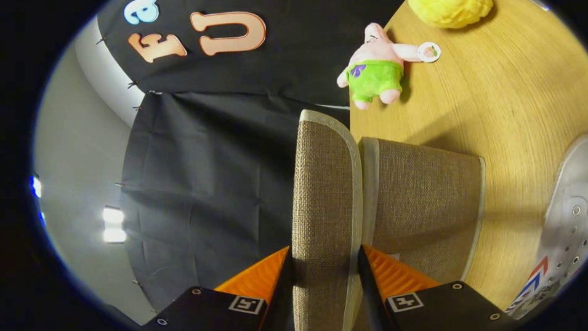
the depth at the storage box located at 428,198? Write numbers in words.
Thirteen centimetres
How far away does the pink star-shaped plush toy located at 379,65 sit from the point where this was shot? Write numbers in words.
Thirty-one centimetres
In this picture, how far from the camera is point 311,302? Write numbers in words.
Ten centimetres
How far is point 286,61 away from the storage box located at 428,198? Write numbers in words.
Eighty-eight centimetres
Which of these is closer to the viewer: point 327,240 or point 478,183?
Point 327,240
The pink star-shaped plush toy located at 379,65 is how far from point 204,282? Write numbers in words.
One hundred twenty-seven centimetres
